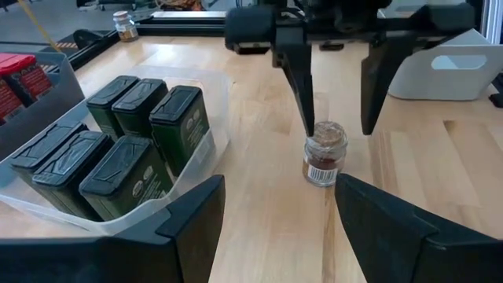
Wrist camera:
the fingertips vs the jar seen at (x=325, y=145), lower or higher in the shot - Lower.
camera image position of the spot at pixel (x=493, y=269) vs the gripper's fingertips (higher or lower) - Lower.
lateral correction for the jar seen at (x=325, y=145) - Right.
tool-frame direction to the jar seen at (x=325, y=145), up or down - Down.
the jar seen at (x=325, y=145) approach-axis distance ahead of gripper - 4.6 inches.
